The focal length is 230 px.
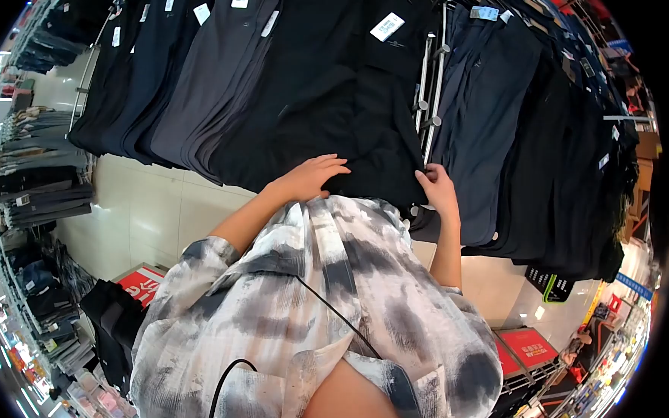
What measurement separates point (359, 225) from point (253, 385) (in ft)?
0.94

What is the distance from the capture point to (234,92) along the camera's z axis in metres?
0.57

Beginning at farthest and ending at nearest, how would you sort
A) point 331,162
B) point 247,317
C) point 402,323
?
point 331,162 > point 402,323 > point 247,317

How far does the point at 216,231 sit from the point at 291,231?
15.9 centimetres

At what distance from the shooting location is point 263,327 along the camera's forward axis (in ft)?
0.58

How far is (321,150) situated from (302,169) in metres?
0.09

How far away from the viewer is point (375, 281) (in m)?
0.25

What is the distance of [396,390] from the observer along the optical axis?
0.12 m

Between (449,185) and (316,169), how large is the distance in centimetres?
28.9

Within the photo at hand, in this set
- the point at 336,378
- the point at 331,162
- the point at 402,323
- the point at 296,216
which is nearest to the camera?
the point at 336,378

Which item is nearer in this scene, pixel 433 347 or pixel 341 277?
pixel 433 347

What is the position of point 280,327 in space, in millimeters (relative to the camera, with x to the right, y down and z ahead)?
(-44, 102, 177)

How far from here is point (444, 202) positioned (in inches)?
17.31

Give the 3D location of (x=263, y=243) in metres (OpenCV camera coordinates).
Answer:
(-0.101, 0.049, 0.316)

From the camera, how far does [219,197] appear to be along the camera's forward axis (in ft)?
4.72

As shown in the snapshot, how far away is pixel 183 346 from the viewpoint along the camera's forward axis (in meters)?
0.16

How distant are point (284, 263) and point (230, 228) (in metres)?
0.17

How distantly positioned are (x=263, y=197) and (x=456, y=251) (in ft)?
1.29

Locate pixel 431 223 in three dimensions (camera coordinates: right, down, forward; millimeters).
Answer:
(253, 37, 566)

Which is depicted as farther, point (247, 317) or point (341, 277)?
point (341, 277)

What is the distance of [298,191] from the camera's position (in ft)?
1.43

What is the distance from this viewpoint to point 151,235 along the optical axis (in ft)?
4.75

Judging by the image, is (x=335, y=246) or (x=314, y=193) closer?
(x=335, y=246)
